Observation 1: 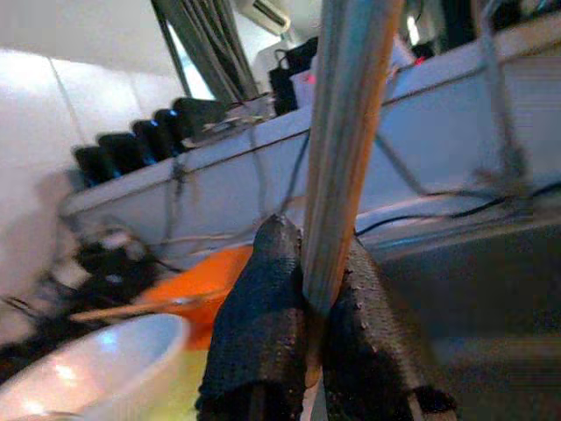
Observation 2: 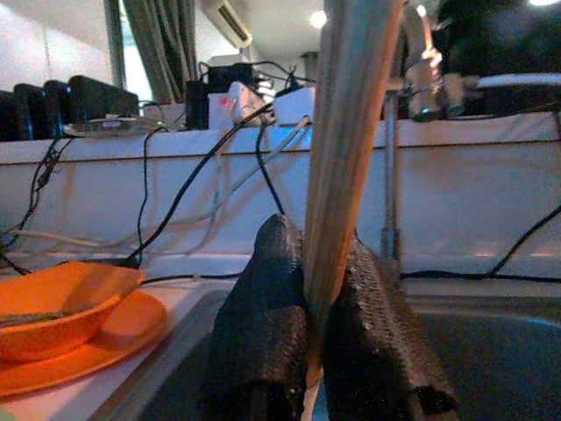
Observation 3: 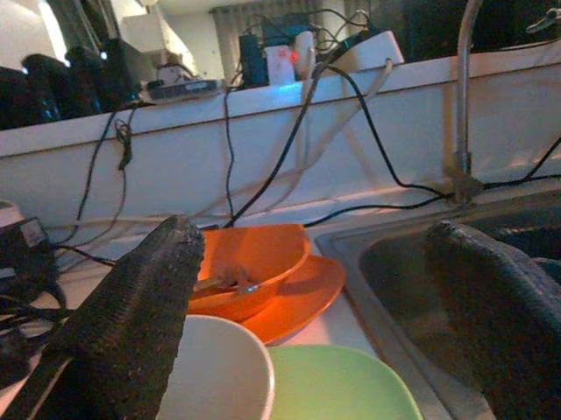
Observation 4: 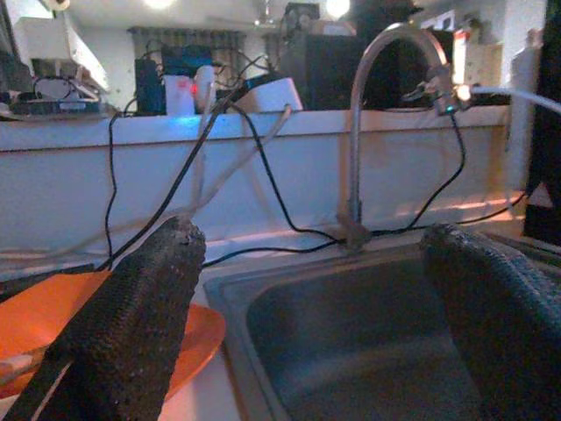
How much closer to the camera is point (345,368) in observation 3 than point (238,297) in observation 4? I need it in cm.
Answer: 19.9
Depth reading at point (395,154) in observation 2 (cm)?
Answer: 43.6
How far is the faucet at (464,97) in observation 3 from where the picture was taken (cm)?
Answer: 51.0
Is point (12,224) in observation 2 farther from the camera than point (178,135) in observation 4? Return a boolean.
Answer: true
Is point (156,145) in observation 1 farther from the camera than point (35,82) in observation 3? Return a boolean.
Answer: true
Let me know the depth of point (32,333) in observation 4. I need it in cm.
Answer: 32.8
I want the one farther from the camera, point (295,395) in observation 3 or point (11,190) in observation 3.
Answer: point (11,190) in observation 3
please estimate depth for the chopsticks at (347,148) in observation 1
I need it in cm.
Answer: 5.4
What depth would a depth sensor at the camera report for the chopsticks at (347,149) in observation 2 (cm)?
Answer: 5.5
